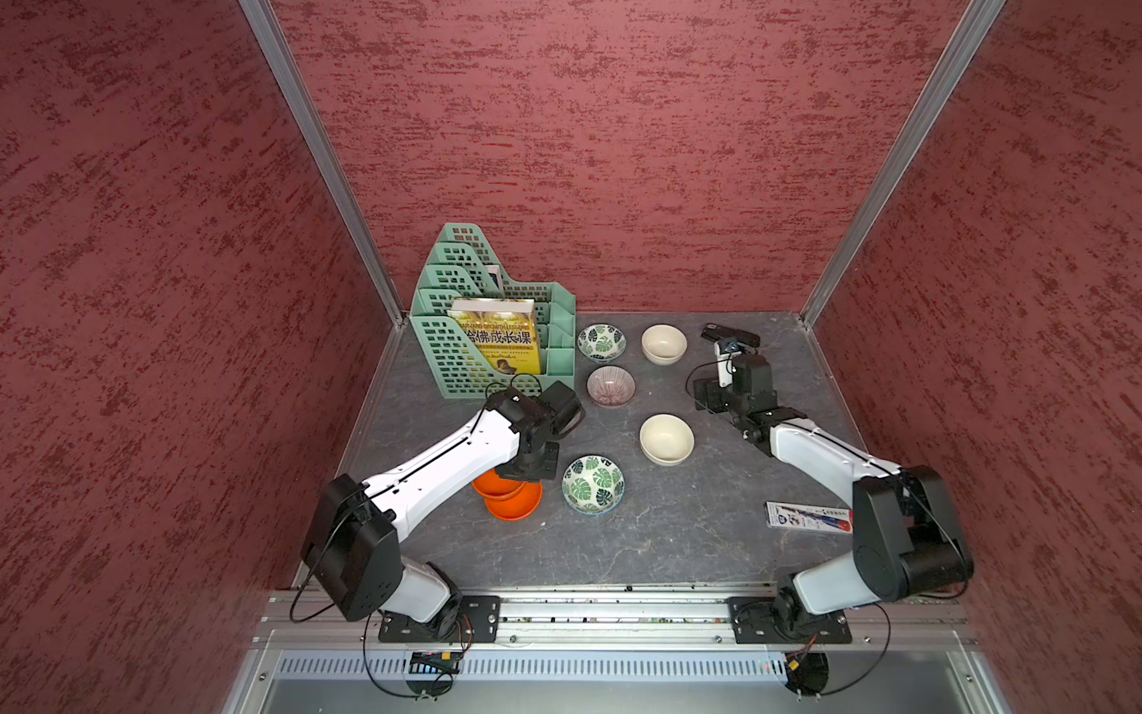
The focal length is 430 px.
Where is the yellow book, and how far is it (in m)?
(505, 331), 0.894 m
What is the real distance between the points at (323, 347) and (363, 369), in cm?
17.9
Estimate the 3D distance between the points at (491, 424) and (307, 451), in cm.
55.9
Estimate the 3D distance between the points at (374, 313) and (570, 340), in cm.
53.0
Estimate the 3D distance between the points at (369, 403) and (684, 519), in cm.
81.5
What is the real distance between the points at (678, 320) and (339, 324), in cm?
86.3
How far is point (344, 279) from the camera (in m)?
1.00
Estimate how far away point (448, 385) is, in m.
1.01
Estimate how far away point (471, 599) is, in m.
0.77
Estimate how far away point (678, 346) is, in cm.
112.0
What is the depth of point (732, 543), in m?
0.84
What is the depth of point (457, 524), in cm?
86.1
